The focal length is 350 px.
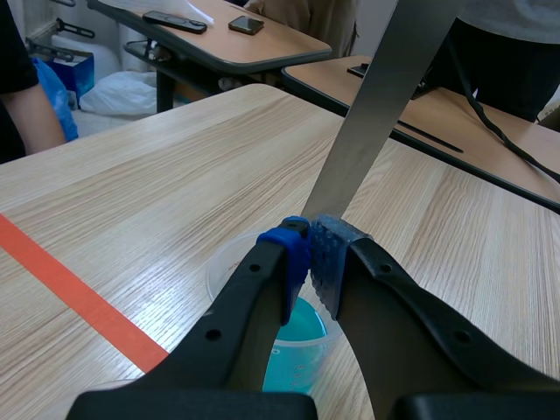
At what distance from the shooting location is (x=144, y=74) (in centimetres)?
204.5

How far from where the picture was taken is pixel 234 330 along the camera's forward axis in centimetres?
6.8

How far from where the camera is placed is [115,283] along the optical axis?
0.283 metres

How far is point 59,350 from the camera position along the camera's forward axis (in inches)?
9.23

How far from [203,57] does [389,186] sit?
0.568m

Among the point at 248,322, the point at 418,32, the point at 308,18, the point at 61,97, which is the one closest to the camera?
the point at 248,322

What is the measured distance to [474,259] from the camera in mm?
408

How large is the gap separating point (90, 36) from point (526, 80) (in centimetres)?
236.5

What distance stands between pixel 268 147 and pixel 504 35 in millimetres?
701

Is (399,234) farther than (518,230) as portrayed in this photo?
No

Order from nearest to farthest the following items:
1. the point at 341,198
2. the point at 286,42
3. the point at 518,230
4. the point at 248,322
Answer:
the point at 248,322
the point at 341,198
the point at 518,230
the point at 286,42

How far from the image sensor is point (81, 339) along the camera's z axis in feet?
0.799

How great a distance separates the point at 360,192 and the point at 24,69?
0.525m

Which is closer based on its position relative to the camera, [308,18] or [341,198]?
[341,198]

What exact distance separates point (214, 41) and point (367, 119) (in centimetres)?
84.3

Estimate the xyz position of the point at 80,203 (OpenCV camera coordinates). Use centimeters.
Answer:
(-20.3, -1.4, 34.4)

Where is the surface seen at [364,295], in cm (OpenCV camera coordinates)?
(2.2, 2.1, 9.1)

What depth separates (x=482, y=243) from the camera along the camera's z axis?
0.436 metres

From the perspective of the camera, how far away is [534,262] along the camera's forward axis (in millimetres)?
429

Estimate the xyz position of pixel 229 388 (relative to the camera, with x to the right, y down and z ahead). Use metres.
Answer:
(-0.009, 0.029, 0.058)

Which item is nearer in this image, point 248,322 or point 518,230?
point 248,322

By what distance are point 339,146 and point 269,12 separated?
4.039ft

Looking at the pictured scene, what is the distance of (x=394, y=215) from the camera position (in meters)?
0.442
